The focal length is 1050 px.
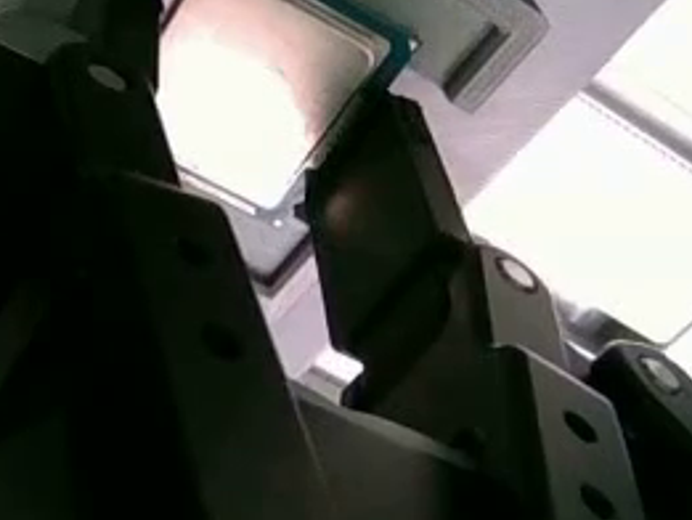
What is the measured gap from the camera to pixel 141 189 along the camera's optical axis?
92 millimetres

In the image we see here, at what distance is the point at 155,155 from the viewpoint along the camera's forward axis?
0.340 feet

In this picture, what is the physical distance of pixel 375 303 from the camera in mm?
133

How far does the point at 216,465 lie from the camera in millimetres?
70

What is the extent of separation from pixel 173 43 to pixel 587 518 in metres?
0.084

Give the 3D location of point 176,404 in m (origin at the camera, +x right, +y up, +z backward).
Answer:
(-0.012, -0.010, -0.073)

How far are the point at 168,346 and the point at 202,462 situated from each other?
0.036 feet

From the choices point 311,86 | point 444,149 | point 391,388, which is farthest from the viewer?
point 444,149

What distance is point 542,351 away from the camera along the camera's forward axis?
4.50 inches

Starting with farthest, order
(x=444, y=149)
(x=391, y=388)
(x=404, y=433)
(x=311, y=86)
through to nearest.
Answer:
(x=444, y=149) → (x=311, y=86) → (x=391, y=388) → (x=404, y=433)

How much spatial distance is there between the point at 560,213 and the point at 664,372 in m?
0.068

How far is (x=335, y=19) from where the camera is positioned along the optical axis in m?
0.142

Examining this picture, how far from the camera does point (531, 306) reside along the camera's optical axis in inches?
4.79

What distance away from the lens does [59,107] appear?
10.2 centimetres

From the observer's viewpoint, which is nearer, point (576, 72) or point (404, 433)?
point (404, 433)

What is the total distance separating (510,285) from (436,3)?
45 mm

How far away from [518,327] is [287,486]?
49 millimetres

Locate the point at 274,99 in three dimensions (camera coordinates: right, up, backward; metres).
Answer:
(-0.010, 0.023, -0.148)

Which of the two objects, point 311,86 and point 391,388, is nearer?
point 391,388

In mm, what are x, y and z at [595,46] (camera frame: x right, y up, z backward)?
(37, 32, -162)

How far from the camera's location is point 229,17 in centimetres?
13.9

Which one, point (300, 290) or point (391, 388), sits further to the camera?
point (300, 290)
